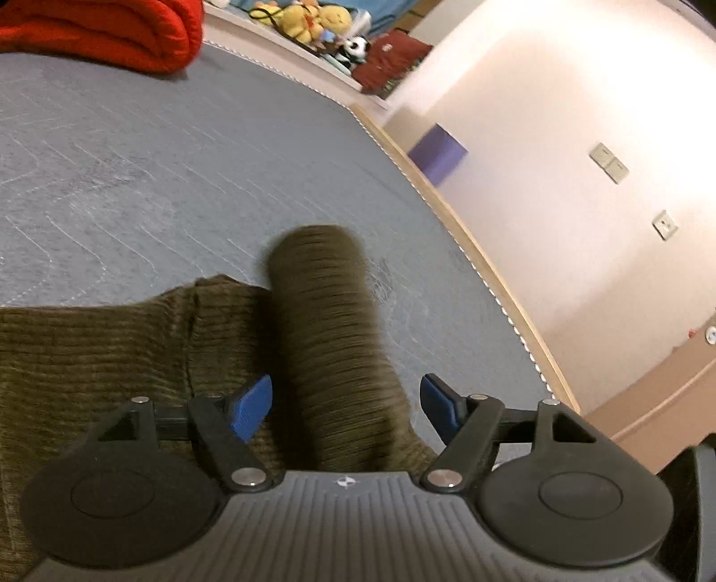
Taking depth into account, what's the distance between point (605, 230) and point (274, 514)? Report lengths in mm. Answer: Roughly 1327 mm in a straight line.
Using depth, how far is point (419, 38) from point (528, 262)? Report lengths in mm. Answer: Straight line: 1185 mm.
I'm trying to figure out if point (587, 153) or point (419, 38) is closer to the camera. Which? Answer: The nearer one is point (587, 153).
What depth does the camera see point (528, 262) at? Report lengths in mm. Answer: Estimated at 1148 mm.
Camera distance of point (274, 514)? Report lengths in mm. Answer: The camera is 51 mm from point (274, 514).
